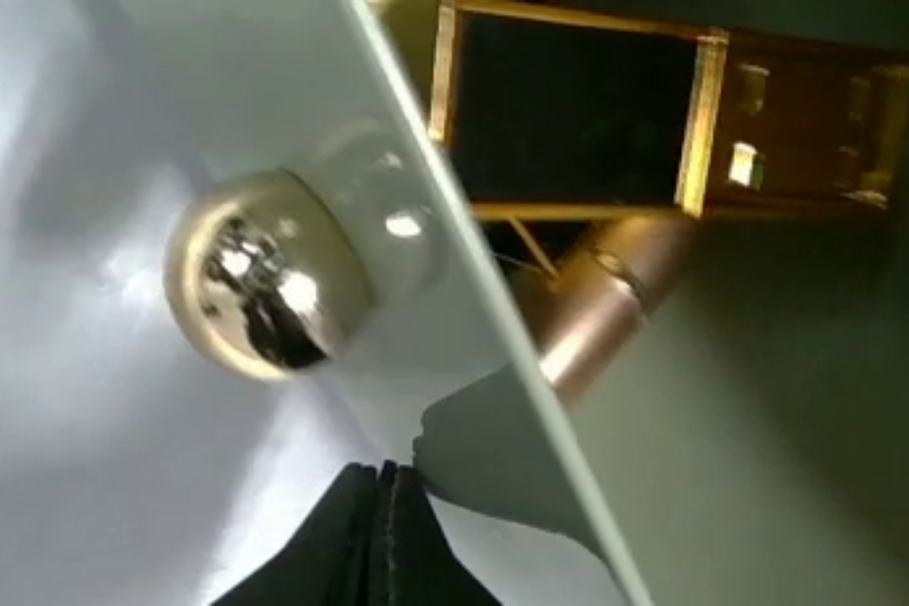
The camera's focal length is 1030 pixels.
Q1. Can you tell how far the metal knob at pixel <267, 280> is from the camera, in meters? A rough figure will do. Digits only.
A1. 0.12

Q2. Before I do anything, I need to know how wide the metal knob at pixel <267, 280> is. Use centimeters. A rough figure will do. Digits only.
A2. 2

